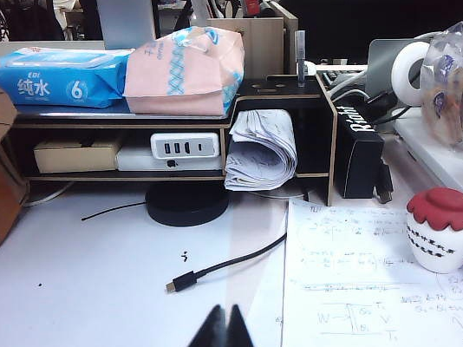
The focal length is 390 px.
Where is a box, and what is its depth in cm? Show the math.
Position in the image: (92, 153)
Edge pixels: (78, 138), (80, 171)
Size in the image = √((80 − 78)² + (171 − 138)²) = 33 px
True size ≈ 3.9 cm
Distance = focal length × true size ÷ size in the image = 390 × 3.9 ÷ 33 = 46.1 cm
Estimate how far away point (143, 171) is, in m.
0.48
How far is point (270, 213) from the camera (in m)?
0.47
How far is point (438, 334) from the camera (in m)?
0.31
